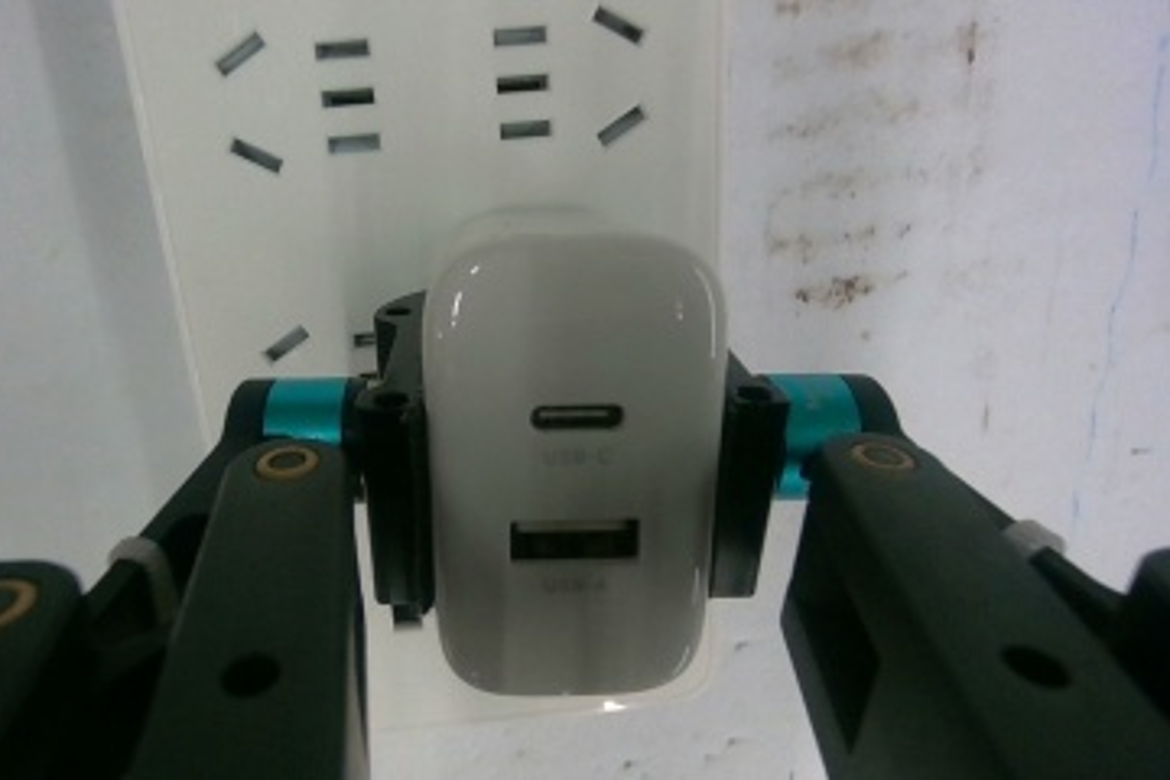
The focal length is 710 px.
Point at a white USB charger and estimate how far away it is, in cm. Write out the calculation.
Pixel: (573, 466)
Opposite edges: (575, 232), (575, 693)
Apparent size = 693 - 232 = 461 px
Physical size ≈ 5.4 cm
Depth = focal length * physical size / apparent size = 710 * 5.4 / 461 = 8.3 cm
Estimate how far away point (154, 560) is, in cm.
6.6
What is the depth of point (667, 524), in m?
0.079
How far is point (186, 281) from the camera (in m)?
0.107
